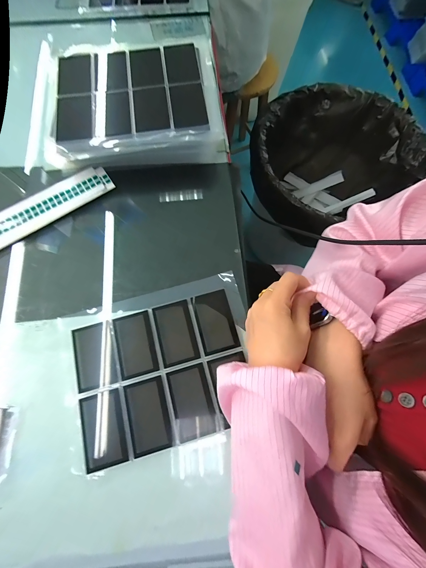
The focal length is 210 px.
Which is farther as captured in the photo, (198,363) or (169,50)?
(169,50)

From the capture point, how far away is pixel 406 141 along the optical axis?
2.214 ft

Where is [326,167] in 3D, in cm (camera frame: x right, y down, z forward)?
(46.6, -47.8, 87.6)

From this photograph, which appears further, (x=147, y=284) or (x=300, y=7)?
(x=300, y=7)

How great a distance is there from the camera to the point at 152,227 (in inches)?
13.83

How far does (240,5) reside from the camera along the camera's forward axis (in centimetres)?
62.5

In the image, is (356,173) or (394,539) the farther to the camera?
(356,173)

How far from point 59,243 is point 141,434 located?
1.006ft

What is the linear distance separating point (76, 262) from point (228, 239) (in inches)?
9.53

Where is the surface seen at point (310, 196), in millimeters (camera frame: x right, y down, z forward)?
(431, -386, 942)

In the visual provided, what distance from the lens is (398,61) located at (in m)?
1.445

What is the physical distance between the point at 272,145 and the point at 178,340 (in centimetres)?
86.5

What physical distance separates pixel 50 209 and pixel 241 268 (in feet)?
1.076

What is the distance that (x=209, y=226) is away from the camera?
0.351 m

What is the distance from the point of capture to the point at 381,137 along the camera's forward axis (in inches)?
28.48

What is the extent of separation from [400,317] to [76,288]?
40.7 cm

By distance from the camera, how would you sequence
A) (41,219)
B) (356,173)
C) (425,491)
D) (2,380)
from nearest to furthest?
(425,491) → (2,380) → (41,219) → (356,173)

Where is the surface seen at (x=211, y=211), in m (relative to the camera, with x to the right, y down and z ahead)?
(-0.002, -0.121, 0.357)

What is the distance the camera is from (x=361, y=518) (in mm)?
199

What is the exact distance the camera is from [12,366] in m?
0.298

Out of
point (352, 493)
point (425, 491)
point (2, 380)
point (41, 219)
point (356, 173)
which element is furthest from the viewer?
point (356, 173)

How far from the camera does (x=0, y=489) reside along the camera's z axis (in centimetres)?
25.5

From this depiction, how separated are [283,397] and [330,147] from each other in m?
0.966
